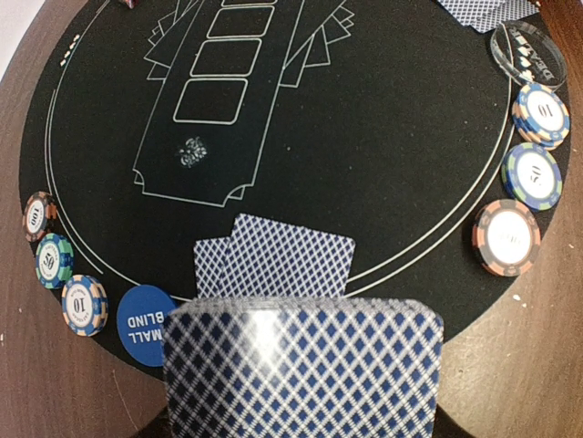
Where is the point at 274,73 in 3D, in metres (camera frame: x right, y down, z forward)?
(-0.015, -0.096, 0.174)

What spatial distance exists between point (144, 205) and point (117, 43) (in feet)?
0.552

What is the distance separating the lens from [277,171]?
16.3cm

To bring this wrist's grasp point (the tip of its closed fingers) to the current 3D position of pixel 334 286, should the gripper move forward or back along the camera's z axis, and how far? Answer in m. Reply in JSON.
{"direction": "forward", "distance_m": 0.053}

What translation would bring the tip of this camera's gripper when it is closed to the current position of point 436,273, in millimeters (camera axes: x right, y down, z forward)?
(68, -30, 50)

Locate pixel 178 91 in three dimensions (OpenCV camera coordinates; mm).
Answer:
(-82, -92, 183)

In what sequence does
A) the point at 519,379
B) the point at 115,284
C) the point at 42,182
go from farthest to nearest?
the point at 42,182, the point at 115,284, the point at 519,379

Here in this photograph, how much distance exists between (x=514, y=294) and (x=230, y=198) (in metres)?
0.166

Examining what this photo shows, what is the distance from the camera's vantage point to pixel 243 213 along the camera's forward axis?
16.2 centimetres

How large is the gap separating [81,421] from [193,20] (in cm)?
32.4

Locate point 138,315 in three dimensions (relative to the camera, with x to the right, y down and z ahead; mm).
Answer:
(-94, 51, 159)

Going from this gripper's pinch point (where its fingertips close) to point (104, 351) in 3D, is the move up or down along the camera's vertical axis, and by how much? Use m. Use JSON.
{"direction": "down", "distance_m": 0.030}

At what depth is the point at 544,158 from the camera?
135 mm

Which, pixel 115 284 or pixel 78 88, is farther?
pixel 78 88

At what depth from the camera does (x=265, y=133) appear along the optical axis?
168mm

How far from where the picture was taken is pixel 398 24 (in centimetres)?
16.8

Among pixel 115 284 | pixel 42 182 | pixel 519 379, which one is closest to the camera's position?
pixel 519 379

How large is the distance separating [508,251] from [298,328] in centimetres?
12.8

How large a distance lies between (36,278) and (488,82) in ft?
1.182

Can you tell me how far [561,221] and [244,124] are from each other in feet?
0.655

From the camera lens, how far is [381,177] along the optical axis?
0.154m

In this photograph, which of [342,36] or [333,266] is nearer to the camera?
[333,266]

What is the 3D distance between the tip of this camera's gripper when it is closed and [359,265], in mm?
72

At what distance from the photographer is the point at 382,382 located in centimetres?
5.9

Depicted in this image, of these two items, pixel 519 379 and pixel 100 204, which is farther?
pixel 100 204

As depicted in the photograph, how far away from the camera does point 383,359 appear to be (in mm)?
59

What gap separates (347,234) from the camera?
0.500 ft
